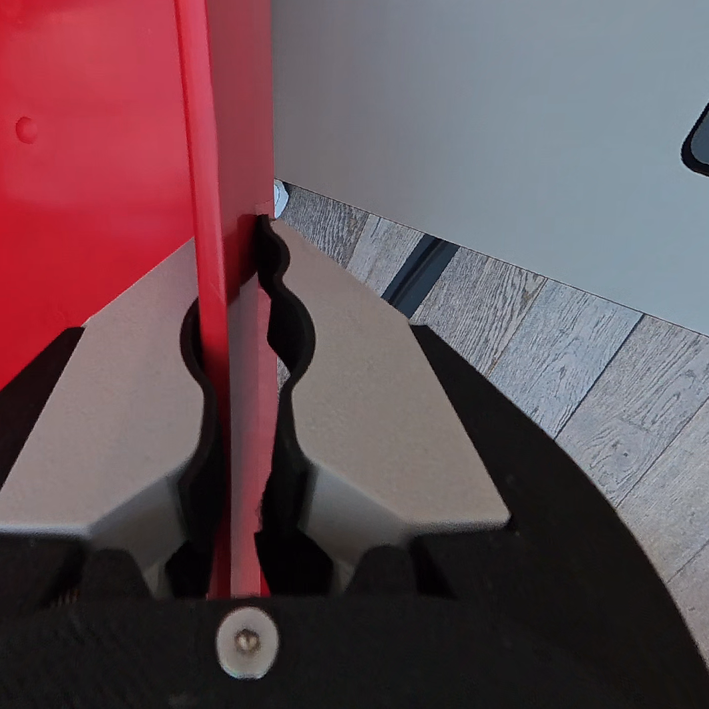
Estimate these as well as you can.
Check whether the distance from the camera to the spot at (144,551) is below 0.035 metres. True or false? False.
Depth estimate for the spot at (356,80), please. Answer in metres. About 0.230 metres.
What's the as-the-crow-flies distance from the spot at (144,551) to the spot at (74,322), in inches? About 6.4 inches.
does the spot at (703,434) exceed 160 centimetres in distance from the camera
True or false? False.
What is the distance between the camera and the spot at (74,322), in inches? About 7.9 inches.
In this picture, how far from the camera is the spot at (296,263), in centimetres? About 11.0 centimetres.
